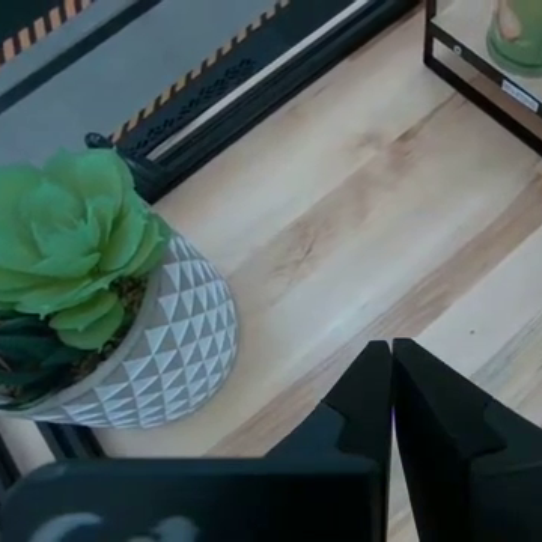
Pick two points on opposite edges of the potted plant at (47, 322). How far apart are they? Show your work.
Real size ≈ 12.5 cm
Edges: (47, 161), (47, 420)
Apparent size = 420 - 161 = 259 px
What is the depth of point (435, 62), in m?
0.418
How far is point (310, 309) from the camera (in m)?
0.360
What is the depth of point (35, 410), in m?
0.219
